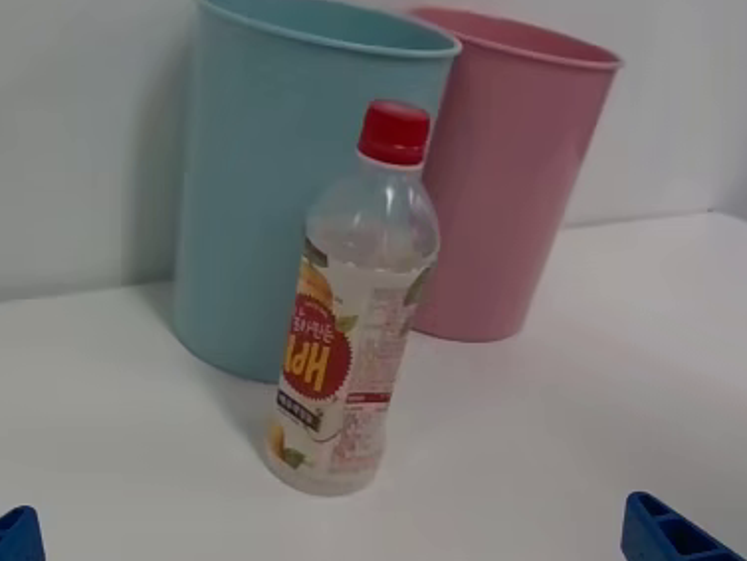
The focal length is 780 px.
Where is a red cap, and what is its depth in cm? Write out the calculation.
Pixel: (397, 133)
Edge pixels: (362, 126), (426, 140)
Size in pixels = sqrt((426 - 362)^2 + (140 - 126)^2) = 66 px
True size ≈ 3.0 cm
Distance = focal length * true size / size in pixels = 780 * 3.0 / 66 = 35.5 cm
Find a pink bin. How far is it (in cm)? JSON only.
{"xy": [512, 129], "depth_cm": 53.1}
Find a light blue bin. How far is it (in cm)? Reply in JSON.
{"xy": [274, 104], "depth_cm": 42.6}
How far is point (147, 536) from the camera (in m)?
0.38
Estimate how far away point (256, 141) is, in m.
0.44
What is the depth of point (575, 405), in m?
0.56
